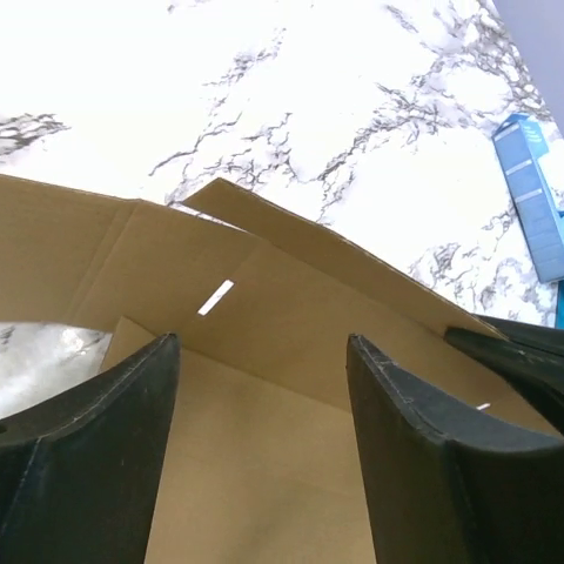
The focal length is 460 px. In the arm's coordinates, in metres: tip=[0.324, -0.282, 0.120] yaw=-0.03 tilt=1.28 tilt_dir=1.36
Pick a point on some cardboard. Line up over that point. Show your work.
Cardboard: at (261, 482)
Spot straight below the gripper: (166, 384)
Offset right in the picture ~ 0.055 m
Offset up in the picture ~ -0.046 m
Picture right, in the arm's axes = (cos(yaw), sin(yaw)) = (cos(-0.03), sin(-0.03)) = (1.000, -0.030)
Picture up, in the arm's axes = (-sin(yaw), cos(yaw)) = (0.030, 1.000)
Move = offset right * picture right + offset up * picture up = 0.055 * (1.000, -0.030) + (-0.046) * (0.030, 1.000) = (0.054, -0.048) m
Target = tip + move = (0.324, -0.282) + (0.054, -0.048) = (0.378, -0.330) m
Distance to move = sqrt(0.054**2 + (-0.048)**2) = 0.072 m
Lined up to begin with (within 0.02 m)? 0.072 >= 0.02, so no
